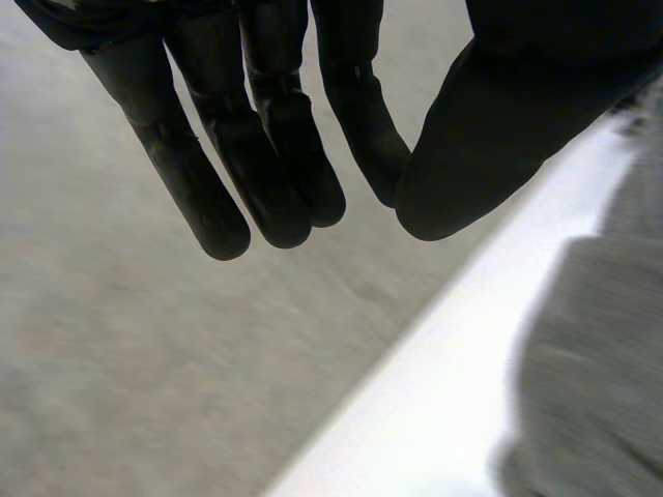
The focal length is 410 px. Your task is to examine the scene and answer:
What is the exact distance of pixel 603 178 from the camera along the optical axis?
0.659 metres

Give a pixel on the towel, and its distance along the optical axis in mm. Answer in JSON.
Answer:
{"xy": [601, 363], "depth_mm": 363}

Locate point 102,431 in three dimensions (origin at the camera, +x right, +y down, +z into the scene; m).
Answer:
(-0.343, 0.267, 0.600)

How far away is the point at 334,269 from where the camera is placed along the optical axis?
0.727 metres

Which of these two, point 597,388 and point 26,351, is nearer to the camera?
point 597,388

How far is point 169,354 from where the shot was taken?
0.637m

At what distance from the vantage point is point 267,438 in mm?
662

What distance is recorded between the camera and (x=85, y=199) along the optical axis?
630 mm

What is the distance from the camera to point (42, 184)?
61.6 cm

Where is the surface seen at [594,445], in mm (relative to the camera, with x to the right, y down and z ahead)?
(201, 149, 310)

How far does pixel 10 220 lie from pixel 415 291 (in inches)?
26.29

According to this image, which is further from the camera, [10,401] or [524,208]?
[524,208]

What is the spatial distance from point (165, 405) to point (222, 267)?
0.231 metres

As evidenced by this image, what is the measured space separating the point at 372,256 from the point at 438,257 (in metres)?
0.137

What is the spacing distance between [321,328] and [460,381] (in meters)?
0.273

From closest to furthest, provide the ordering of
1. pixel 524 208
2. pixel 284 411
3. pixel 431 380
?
pixel 431 380, pixel 284 411, pixel 524 208

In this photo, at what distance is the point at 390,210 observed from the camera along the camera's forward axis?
770mm

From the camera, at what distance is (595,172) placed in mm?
707
